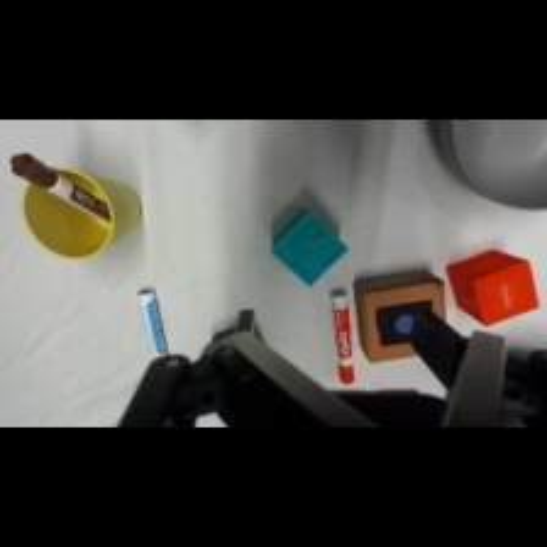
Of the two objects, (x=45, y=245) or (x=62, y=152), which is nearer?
(x=45, y=245)

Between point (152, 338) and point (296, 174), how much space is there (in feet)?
0.870

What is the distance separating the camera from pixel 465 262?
342 millimetres

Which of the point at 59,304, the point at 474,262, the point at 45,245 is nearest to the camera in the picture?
the point at 45,245

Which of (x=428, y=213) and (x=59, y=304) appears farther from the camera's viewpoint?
(x=59, y=304)

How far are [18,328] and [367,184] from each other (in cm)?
46.4

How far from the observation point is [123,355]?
15.28 inches

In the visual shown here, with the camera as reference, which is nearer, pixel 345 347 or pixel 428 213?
pixel 428 213

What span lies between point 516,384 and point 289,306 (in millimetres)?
276

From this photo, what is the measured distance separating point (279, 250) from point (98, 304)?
24.2 cm

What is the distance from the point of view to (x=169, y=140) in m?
0.313

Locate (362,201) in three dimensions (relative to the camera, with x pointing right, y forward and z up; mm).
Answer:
(98, 329, 85)

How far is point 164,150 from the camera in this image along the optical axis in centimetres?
31.6

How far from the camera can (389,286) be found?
33.1cm

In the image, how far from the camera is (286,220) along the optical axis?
336 mm

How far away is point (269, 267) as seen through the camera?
352mm

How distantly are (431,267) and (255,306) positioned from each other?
21.6 centimetres

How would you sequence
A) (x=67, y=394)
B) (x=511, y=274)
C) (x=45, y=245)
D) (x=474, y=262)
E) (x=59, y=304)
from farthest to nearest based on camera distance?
(x=67, y=394) → (x=59, y=304) → (x=474, y=262) → (x=511, y=274) → (x=45, y=245)

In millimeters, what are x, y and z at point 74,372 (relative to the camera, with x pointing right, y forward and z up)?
(-268, 396, -128)

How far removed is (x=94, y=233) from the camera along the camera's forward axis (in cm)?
32.0

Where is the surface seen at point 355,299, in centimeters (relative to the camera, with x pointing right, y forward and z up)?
(9.8, 35.8, -2.7)

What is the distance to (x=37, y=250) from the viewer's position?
13.73 inches

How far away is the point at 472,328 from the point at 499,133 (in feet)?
0.733
